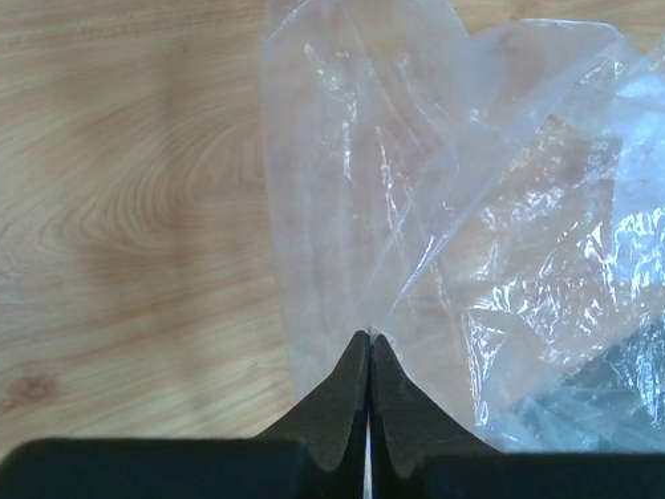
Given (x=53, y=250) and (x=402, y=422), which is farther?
(x=53, y=250)

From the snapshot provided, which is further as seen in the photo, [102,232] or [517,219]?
[517,219]

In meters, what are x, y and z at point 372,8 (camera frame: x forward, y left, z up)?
(0.232, -0.018, 0.106)

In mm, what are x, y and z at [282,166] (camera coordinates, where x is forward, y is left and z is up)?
(224, 21, 35)

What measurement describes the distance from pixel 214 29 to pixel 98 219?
8.4 centimetres

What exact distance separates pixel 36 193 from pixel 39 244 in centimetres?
1.8

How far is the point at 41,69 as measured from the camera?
0.184 m

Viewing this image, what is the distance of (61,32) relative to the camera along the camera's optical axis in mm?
185

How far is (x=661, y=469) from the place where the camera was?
0.030 metres

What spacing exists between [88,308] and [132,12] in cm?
10.8

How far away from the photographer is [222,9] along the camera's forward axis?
20.6 cm

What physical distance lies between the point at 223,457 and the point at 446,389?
0.816 feet

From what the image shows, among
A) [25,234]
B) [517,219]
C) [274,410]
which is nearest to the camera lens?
[25,234]

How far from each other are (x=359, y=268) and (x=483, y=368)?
0.089 metres

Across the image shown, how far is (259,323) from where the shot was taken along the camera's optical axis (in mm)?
227

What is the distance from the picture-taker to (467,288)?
0.263 metres

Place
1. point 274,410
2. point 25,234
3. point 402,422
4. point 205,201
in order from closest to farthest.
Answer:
point 402,422, point 25,234, point 205,201, point 274,410

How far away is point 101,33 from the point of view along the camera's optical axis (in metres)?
0.190

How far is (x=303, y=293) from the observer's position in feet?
0.766

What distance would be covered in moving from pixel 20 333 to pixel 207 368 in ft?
0.224

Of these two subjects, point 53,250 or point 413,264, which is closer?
point 53,250

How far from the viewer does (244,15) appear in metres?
0.210

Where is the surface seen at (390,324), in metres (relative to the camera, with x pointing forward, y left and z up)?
(0.252, -0.029, -0.037)
